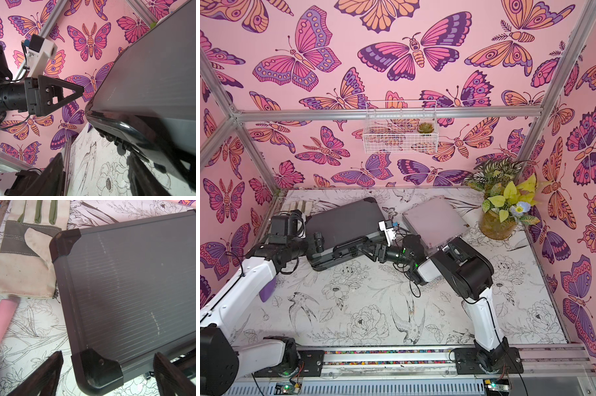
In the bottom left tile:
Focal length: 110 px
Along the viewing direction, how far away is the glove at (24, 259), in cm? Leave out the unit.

25.6

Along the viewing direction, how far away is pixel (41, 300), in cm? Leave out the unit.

24.8

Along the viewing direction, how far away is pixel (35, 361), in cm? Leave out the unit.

22.4

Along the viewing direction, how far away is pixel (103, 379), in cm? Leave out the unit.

12.0

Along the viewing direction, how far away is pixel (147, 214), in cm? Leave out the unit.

30.8

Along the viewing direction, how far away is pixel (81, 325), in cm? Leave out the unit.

14.3

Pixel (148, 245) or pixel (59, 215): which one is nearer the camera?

pixel (148, 245)

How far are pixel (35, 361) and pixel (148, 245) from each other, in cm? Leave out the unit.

28.4

